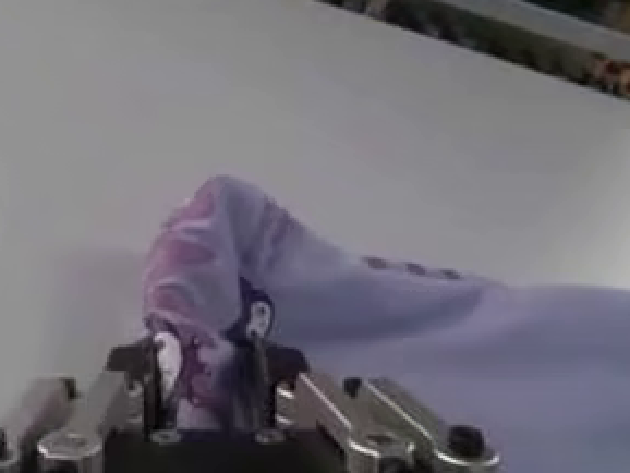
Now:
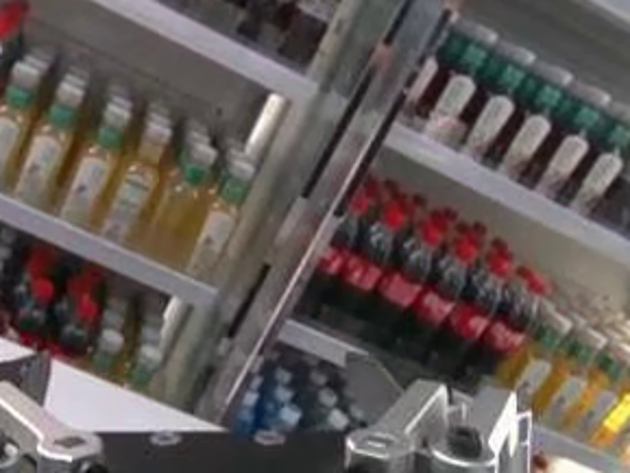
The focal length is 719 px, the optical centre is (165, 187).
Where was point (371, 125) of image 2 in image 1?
out of view
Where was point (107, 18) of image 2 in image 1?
out of view
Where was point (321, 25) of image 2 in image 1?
out of view
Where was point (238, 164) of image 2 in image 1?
out of view
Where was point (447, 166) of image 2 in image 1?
out of view
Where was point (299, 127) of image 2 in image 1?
out of view
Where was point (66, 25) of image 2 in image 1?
out of view
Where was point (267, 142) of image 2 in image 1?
out of view
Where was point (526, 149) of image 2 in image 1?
out of view
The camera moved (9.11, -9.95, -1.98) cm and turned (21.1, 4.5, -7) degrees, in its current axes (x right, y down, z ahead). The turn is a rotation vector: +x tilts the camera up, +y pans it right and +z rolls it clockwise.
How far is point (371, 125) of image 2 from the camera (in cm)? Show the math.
Same point in image 1: out of view, so can't triangulate
Depth ≈ 97.6 cm
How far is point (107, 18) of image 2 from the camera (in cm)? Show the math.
Same point in image 1: out of view, so can't triangulate
Depth ≈ 133.8 cm
